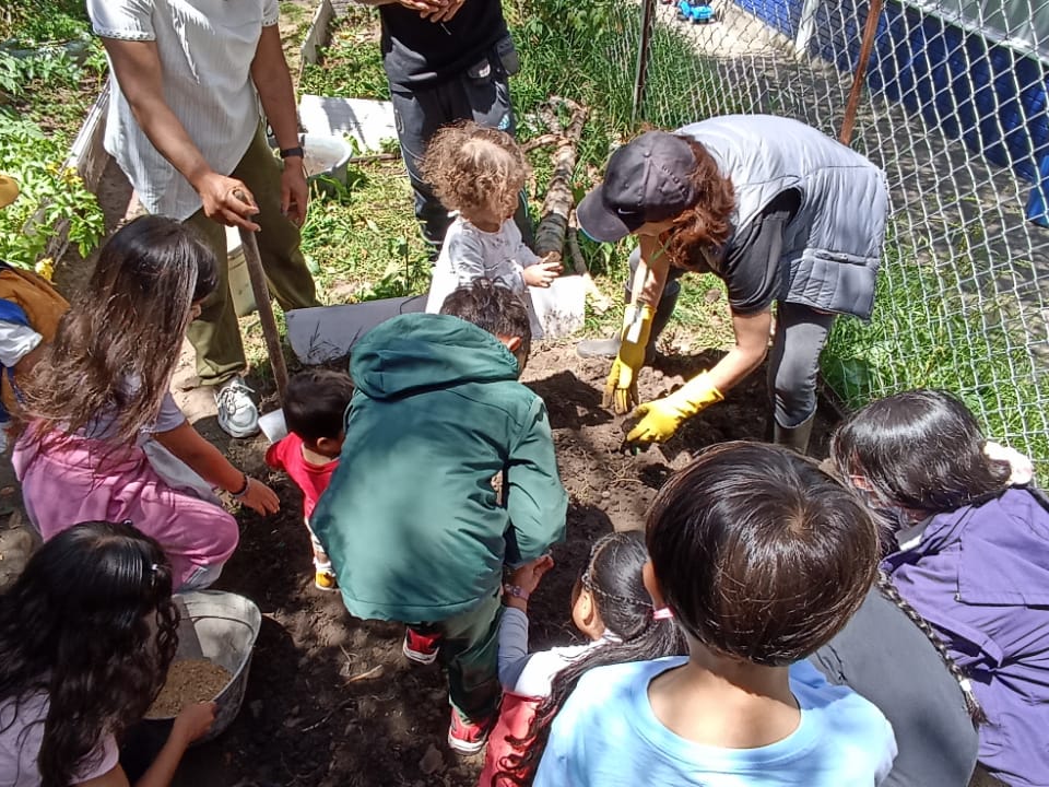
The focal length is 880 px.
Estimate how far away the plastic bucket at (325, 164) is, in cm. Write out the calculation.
Edges: (335, 135), (335, 186)
Real size ≈ 26.5 cm
Size in the image = 186 - 135 = 51 px
Distance = focal length × real size / size in the image = 880 × 26.5 / 51 = 457.3 cm
